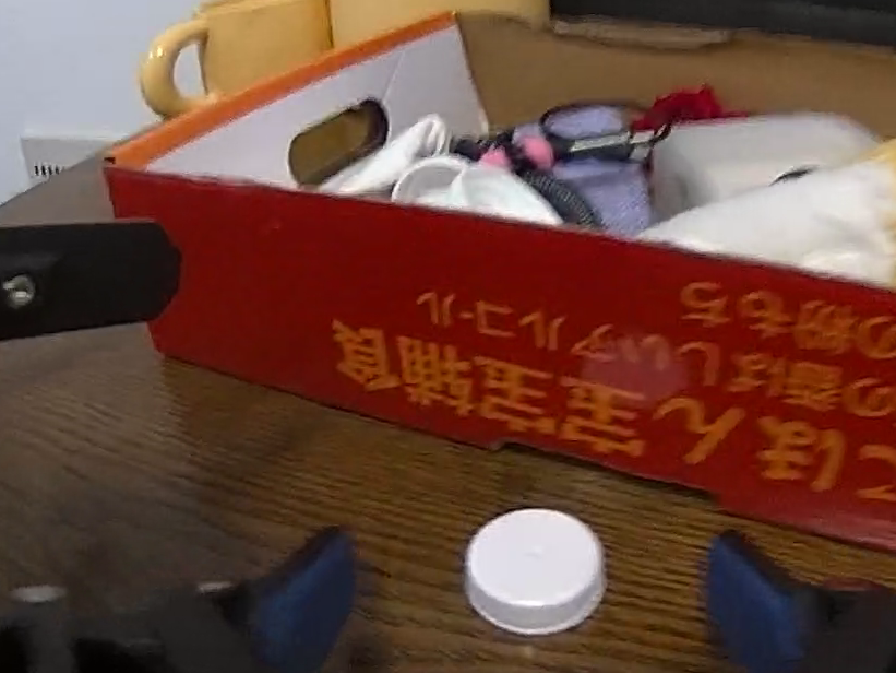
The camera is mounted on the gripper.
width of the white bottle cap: 1.2 in
